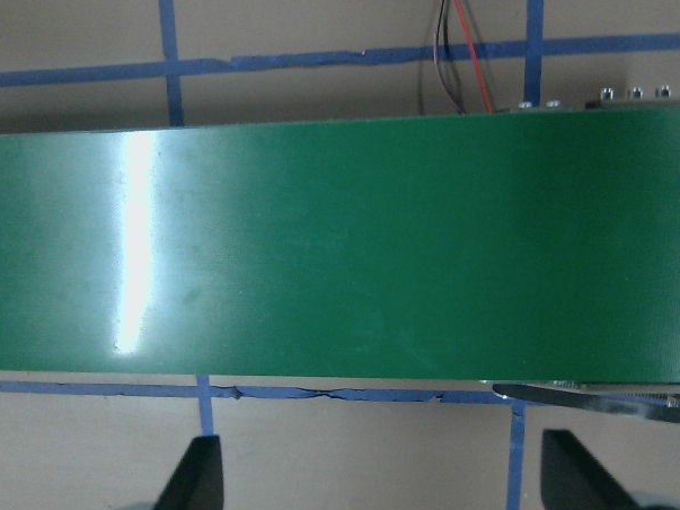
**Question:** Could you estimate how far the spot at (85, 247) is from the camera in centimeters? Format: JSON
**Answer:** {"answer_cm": 31.1}

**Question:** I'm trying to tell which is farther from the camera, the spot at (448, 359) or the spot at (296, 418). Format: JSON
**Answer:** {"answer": "spot at (296, 418)"}

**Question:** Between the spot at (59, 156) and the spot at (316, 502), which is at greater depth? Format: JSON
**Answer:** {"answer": "spot at (316, 502)"}

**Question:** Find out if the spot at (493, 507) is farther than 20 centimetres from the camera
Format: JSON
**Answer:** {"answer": true}

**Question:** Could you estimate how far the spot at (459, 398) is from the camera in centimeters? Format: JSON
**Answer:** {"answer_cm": 38.4}

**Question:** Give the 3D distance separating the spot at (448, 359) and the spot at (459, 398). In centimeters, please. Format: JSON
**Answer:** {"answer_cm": 9.8}

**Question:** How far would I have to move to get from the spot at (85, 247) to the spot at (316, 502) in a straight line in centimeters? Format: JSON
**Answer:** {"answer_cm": 26.5}

